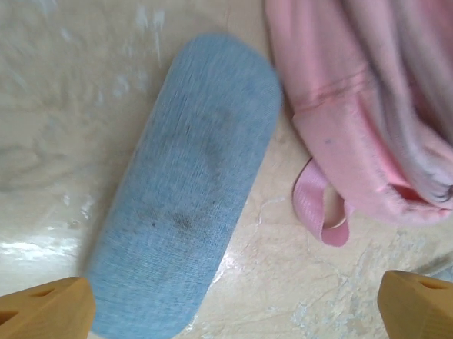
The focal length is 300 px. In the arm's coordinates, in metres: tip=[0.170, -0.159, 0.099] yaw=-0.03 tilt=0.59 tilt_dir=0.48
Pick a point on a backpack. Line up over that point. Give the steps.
Backpack: at (387, 96)
Spot straight below the gripper: (173, 233)
Offset right in the image ≈ 0.106 m
Offset up in the image ≈ 0.064 m
Image right, in the arm's axes = (cos(yaw), sin(yaw)) = (cos(-0.03), sin(-0.03)) = (1.000, -0.030)
Image up, in the arm's axes = (-sin(yaw), cos(yaw)) = (0.030, 1.000)
Move = offset right × image right + offset up × image up = 0.106 × (1.000, -0.030) + 0.064 × (0.030, 1.000) = (0.108, 0.061) m
Target = tip + move = (0.170, -0.159) + (0.108, 0.061) = (0.278, -0.098) m
Distance to move = √(0.108² + 0.061²) = 0.124 m
Lined up before the move (within 0.02 m)? 0.124 ≥ 0.02, so no
